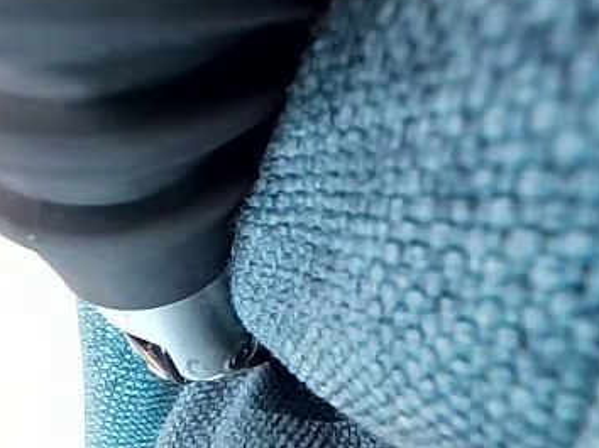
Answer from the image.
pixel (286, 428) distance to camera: 7.3 cm
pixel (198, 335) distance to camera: 8.4 cm
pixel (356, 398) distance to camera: 5.6 cm
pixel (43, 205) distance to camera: 6.8 cm
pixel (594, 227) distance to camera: 3.9 cm
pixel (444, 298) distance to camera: 4.6 cm
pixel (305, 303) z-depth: 6.0 cm
